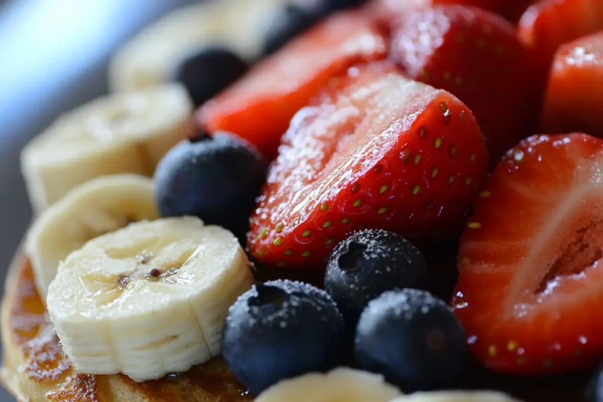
The camera sees the blueberry at column 281, row 334 at a depth of twelve centimetres.
The distance between the lens and the banana slice at column 148, row 296 is thirteen centimetres.
Measured from the camera, the spot at pixel column 573, row 258 is thirteen centimetres away.
Of the spot at pixel column 115, row 199 and the halved strawberry at column 368, row 167, the camera is farther from the spot at pixel column 115, row 199.
Between the spot at pixel column 284, row 113 and the spot at pixel column 423, row 127, the one that comes first in depth is the spot at pixel column 423, row 127.
Between the spot at pixel column 573, row 258 and the blueberry at column 281, row 334, the distance is four centimetres.
